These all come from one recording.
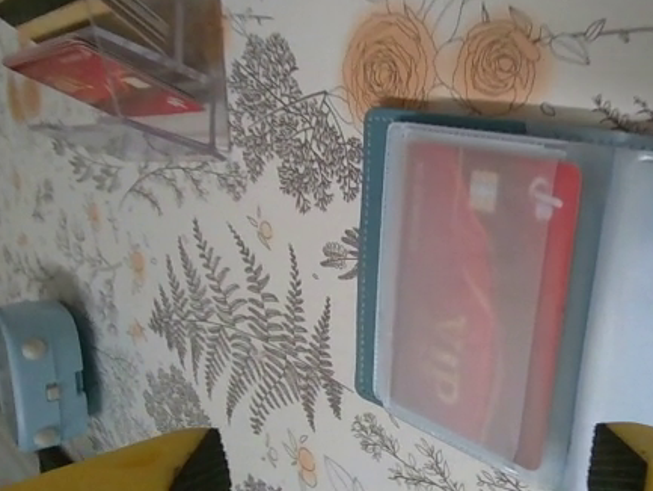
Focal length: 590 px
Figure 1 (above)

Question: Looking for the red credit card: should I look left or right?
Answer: right

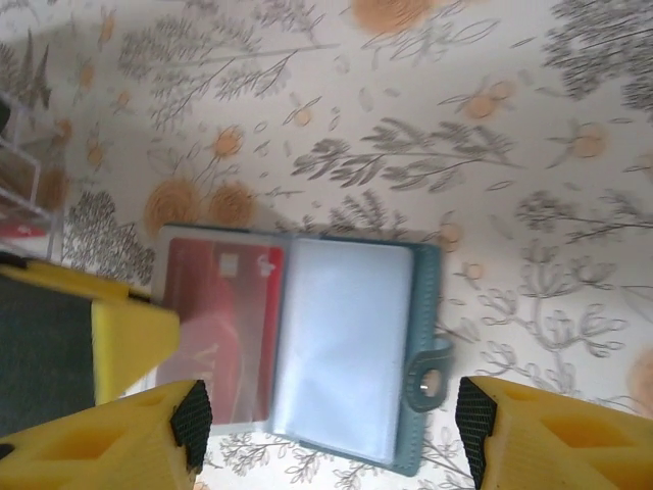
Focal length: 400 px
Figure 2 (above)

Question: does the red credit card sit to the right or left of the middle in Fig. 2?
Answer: left

